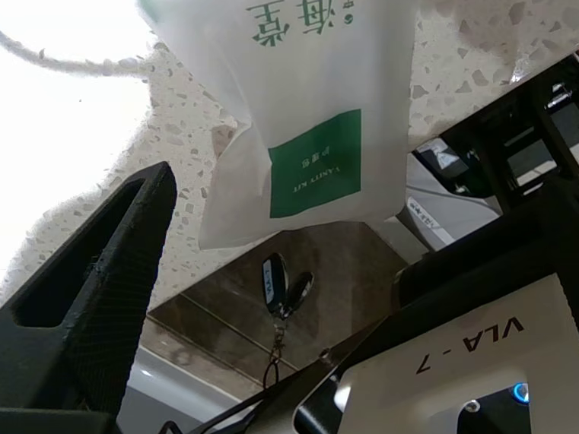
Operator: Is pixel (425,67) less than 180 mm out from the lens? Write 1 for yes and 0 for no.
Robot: 1
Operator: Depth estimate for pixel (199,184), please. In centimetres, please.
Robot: Roughly 16.8 cm.
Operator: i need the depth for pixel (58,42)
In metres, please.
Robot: Roughly 0.138 m.
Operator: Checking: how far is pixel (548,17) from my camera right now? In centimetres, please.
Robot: Roughly 12.0 cm.
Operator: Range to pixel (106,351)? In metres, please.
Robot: Roughly 0.086 m.
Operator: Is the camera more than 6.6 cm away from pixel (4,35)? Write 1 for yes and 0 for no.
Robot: 1
